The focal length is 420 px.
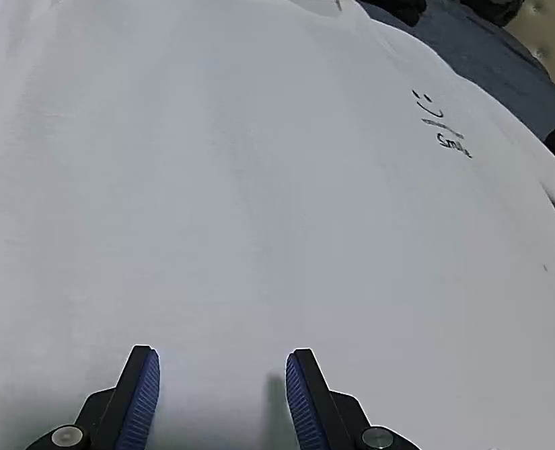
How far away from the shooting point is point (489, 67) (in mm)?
652

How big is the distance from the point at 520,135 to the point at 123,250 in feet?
1.598

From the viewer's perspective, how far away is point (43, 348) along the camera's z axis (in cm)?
10.8

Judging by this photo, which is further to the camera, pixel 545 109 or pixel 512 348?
pixel 545 109

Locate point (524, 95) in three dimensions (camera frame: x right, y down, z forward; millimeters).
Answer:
(477, -248, 660)

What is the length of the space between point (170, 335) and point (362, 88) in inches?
9.91

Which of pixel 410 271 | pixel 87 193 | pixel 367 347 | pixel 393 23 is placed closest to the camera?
pixel 87 193

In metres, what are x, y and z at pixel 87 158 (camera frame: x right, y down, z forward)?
(-0.075, -0.028, 0.152)

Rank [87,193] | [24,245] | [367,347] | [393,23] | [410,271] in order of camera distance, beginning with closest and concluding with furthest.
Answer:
[24,245] < [87,193] < [367,347] < [410,271] < [393,23]

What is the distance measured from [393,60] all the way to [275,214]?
29.5 cm

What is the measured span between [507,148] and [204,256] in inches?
14.96

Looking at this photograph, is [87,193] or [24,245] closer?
[24,245]

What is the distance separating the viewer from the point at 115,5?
22.1cm

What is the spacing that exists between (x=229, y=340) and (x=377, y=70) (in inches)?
11.79

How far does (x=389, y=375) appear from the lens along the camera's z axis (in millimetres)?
163

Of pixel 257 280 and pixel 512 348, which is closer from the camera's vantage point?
pixel 257 280

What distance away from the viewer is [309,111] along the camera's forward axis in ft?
0.822

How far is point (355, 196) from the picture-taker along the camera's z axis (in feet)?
0.723

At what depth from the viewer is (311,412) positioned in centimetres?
9.1

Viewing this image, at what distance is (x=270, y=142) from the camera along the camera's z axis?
21.3 centimetres

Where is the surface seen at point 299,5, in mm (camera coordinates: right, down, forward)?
(27, -219, 373)

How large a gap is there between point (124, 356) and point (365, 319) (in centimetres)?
10.3

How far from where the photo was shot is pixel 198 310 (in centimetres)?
14.1
